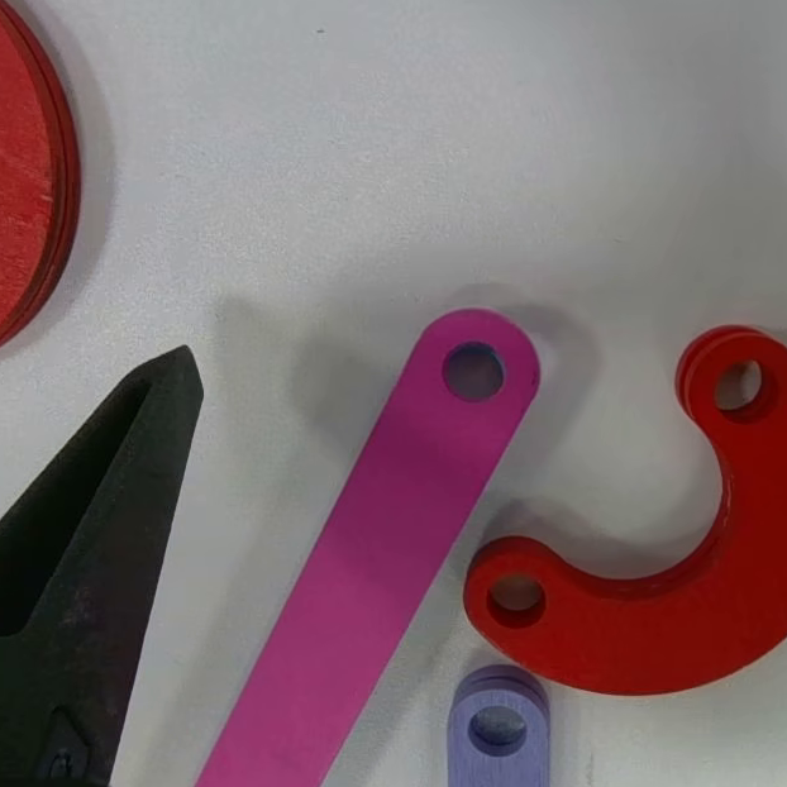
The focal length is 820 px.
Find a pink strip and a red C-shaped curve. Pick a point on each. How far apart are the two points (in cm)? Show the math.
Pink strip: at (438, 442), depth ≈ 12.9 cm
Red C-shaped curve: at (652, 634), depth ≈ 13.7 cm
Gap across the image ≈ 4.8 cm
Depth gap = 13.7 - 12.9 = 0.8 cm
Straight-line distance = √(gap across the image² + depth gap²) = √(4.8² + 0.8²) = 4.9 cm
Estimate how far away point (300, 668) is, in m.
0.140
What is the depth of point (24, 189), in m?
0.131
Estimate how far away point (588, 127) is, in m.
0.129
